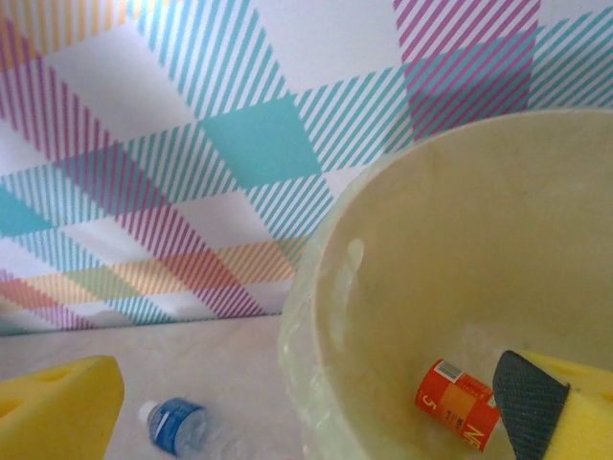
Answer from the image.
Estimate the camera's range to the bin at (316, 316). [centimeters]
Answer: Roughly 21.7 centimeters.
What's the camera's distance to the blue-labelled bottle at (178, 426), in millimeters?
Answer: The blue-labelled bottle at (178, 426) sits about 456 millimeters away.
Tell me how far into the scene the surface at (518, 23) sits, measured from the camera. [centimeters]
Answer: About 24.6 centimeters.
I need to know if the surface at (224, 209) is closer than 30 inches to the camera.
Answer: Yes.
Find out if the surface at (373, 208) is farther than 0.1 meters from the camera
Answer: Yes.
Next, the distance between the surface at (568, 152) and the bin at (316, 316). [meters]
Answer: Straight line: 0.213 meters.
